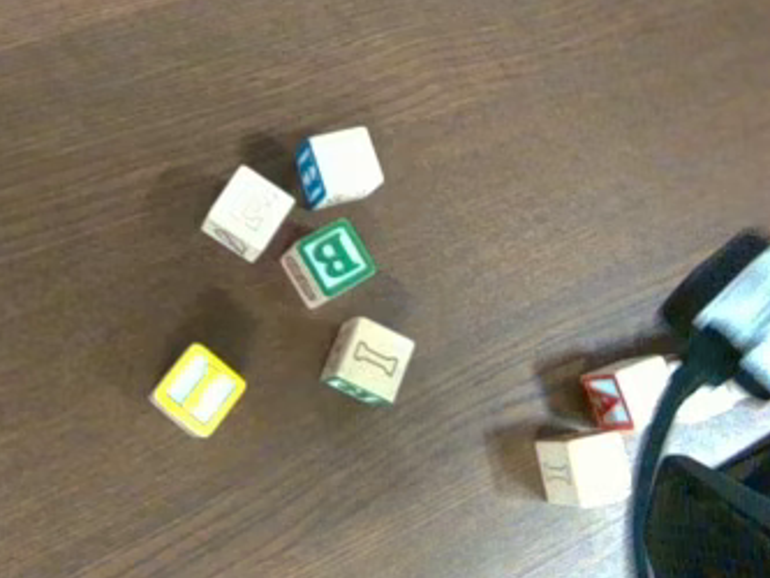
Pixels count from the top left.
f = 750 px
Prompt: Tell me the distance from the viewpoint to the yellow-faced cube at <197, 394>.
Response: around 0.321 m

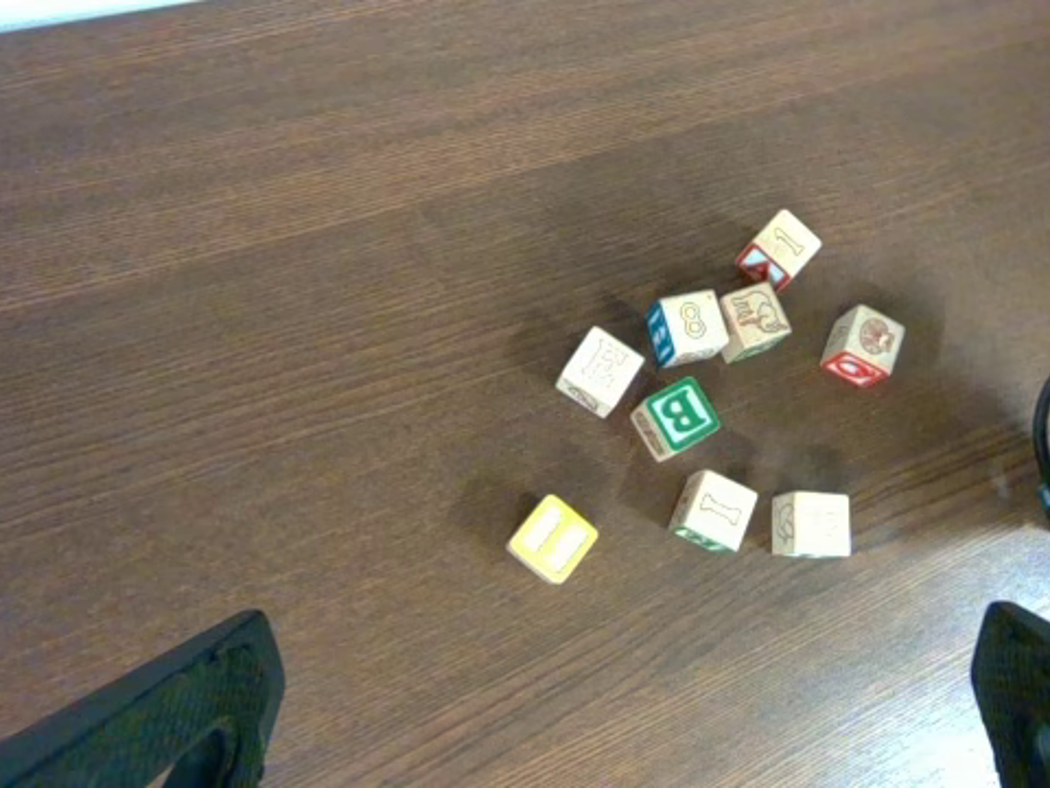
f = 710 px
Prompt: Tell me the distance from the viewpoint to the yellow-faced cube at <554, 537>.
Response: around 0.321 m

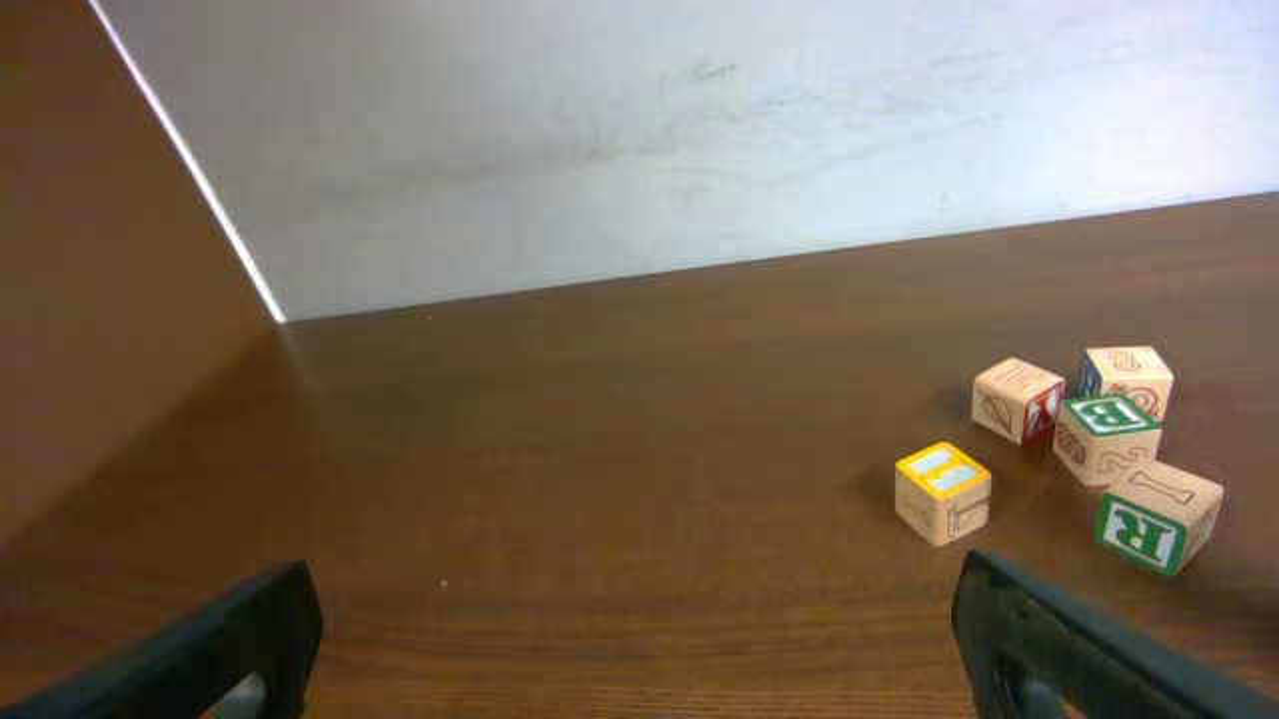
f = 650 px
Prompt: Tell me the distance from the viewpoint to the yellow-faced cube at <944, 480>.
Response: around 0.290 m

